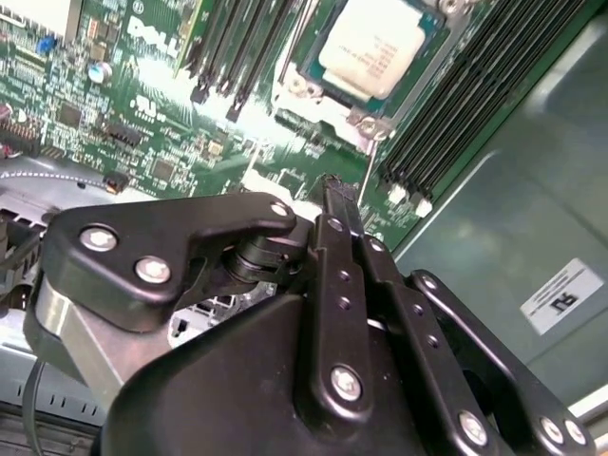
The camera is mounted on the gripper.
### Depth estimate for the spot at (130, 366), please. In cm, please.
6.6cm

### Tell me if the spot at (568, 189) is farther away than the spot at (562, 384). (Y/N)
Y

### What's the range from the camera to the spot at (28, 108), in cm?
21.3cm

### Please verify whether the lens is less than 20cm from the spot at (553, 298). (Y/N)
Y

### Please tell me whether the spot at (119, 44) or the spot at (569, 180) is farther from the camera.
the spot at (119, 44)

### So how far is the spot at (568, 189) from the spot at (562, 384), in cm?
8.2cm

